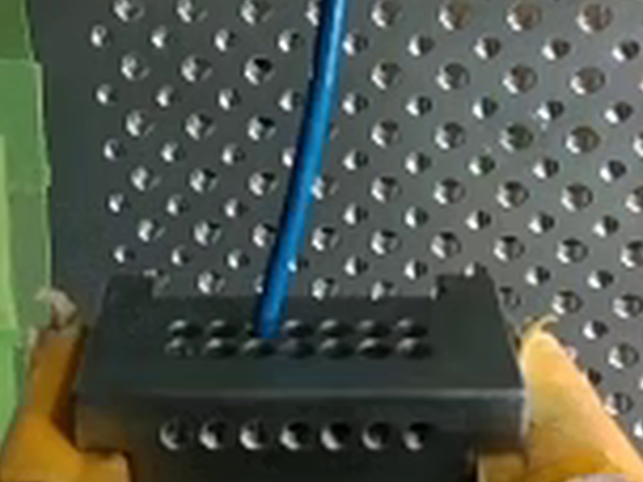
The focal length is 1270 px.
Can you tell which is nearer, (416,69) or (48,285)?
(416,69)

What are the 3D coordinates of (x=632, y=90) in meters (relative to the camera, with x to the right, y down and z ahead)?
(0.093, -0.045, 0.386)

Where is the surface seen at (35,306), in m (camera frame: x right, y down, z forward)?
(-0.102, 0.023, 0.452)

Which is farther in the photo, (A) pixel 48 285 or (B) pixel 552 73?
(A) pixel 48 285

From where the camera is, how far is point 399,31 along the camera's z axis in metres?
0.384

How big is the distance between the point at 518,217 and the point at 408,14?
7.8 cm

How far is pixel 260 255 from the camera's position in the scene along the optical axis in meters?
0.431

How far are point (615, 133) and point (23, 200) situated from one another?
0.196 m

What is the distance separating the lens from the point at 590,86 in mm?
387

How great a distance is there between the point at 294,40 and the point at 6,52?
93 mm

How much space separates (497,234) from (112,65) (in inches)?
5.34

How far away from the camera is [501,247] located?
41.9 cm

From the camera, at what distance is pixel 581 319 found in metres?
0.429

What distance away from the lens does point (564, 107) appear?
39.1 centimetres

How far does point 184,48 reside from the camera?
39.4cm

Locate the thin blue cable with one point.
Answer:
[336, 2]

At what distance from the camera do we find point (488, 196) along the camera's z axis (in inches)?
16.13
